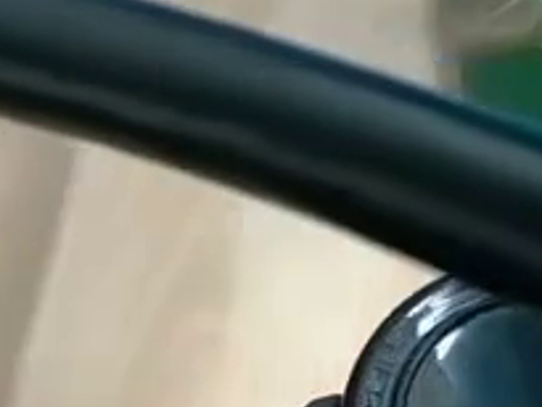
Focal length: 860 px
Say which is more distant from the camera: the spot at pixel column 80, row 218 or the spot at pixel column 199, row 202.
spot at pixel column 80, row 218
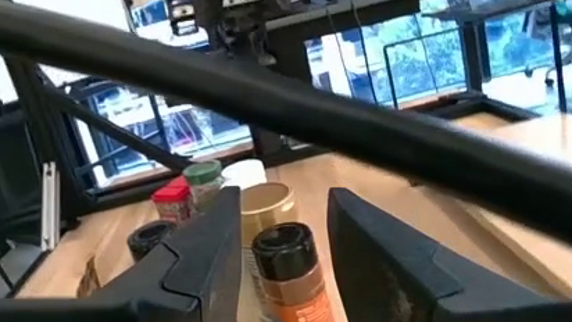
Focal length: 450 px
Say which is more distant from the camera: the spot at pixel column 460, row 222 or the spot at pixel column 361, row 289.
spot at pixel column 460, row 222
